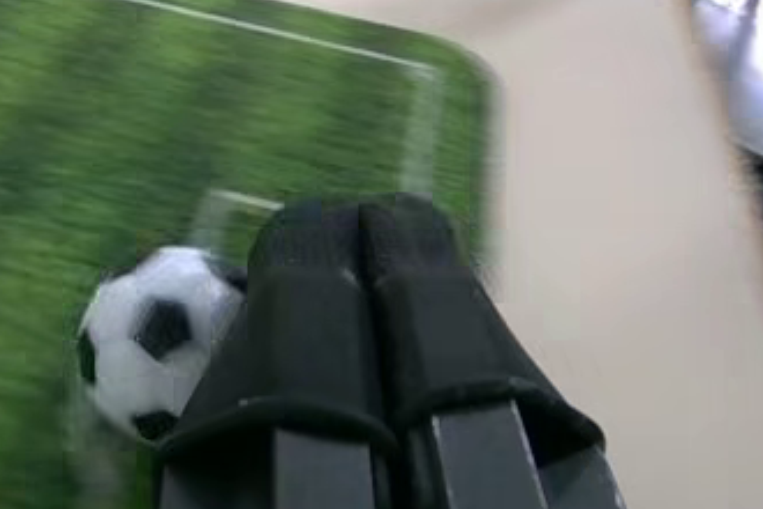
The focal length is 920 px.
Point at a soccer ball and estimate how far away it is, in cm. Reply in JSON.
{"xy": [153, 325], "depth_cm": 10.7}
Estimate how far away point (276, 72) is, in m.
0.177
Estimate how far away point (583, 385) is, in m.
0.130
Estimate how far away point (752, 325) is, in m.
0.142
